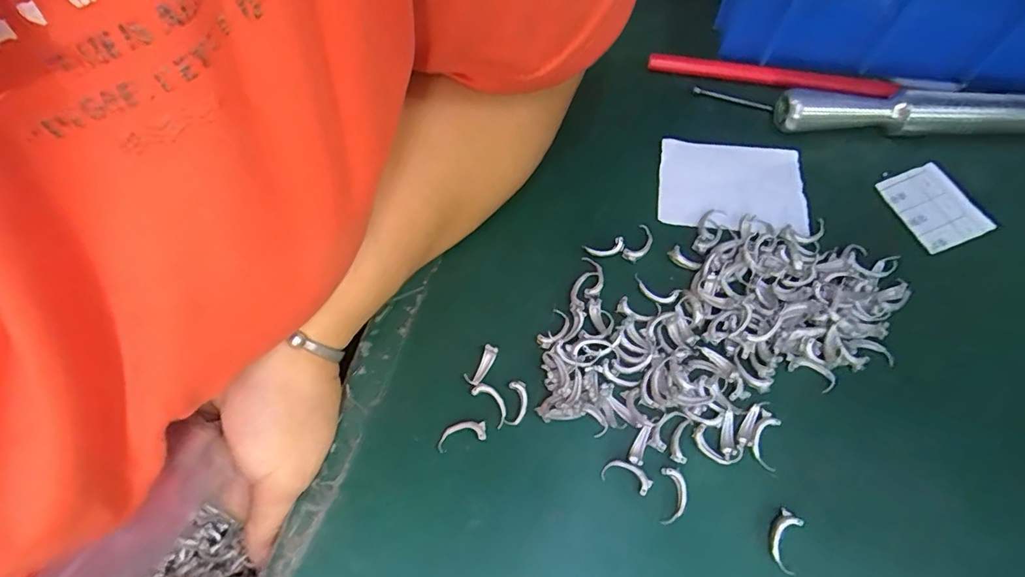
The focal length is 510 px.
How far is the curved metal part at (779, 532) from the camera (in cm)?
21.0
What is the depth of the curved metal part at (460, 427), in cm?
23.4
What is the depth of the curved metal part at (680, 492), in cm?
21.9
